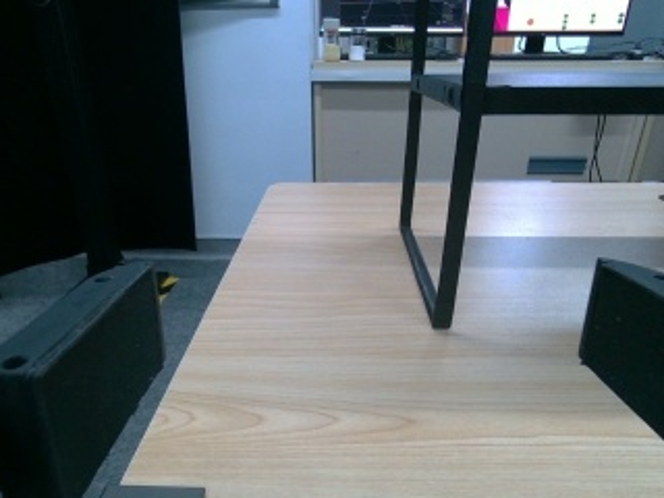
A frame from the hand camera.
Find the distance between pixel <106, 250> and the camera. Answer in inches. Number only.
57
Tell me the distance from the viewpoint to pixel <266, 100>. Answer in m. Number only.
1.63
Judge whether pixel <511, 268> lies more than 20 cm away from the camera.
yes
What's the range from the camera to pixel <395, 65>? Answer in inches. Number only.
64
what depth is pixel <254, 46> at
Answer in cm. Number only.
157
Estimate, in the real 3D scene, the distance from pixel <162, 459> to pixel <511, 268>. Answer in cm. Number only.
33
